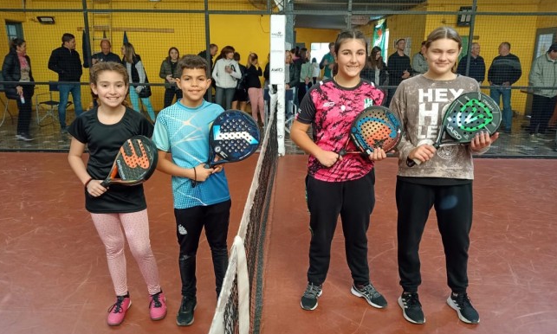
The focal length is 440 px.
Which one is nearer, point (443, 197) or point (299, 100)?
point (443, 197)

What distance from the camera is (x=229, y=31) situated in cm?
1172

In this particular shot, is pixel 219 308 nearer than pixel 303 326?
Yes

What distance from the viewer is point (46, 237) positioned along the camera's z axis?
3.98 metres

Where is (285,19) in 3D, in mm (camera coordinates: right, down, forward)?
(103, -2194, 6574)

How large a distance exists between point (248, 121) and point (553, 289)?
253 centimetres

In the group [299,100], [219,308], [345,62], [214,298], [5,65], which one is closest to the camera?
[219,308]

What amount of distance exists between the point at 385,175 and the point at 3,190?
4.82 m

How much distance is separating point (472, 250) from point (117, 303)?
112 inches

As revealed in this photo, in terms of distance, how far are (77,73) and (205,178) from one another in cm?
725

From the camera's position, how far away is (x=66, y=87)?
8.34 metres

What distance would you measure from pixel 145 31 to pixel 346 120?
1001cm

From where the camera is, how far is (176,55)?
8.99 m

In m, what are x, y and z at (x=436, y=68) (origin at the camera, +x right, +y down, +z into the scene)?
(0.85, -0.53, 2.39)

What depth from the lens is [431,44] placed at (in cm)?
239

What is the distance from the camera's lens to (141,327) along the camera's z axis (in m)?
2.74

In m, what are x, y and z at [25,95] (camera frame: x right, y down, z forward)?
(-4.71, -1.33, 8.25)

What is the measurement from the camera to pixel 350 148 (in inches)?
101

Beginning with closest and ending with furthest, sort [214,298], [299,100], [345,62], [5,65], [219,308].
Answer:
1. [219,308]
2. [345,62]
3. [214,298]
4. [5,65]
5. [299,100]

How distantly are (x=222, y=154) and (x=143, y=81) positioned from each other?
7.18 metres

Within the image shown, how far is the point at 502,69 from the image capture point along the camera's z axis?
8742 mm

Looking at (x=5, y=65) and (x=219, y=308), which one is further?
(x=5, y=65)

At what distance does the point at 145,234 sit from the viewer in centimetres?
261
